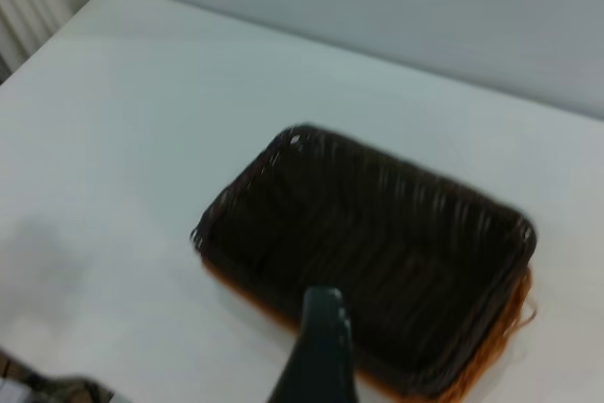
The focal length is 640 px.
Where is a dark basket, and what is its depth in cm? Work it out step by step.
Position in the image: (425, 256)
Edges: (253, 163), (490, 325)
Size in pixels = √((490 - 253)² + (325 - 163)²) = 287 px
Actual size ≈ 29.7 cm
Depth = focal length · actual size / size in pixels = 640 · 29.7 / 287 = 66.2 cm
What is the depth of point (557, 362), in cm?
64.2
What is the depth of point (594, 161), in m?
0.777
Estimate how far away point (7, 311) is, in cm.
78.7
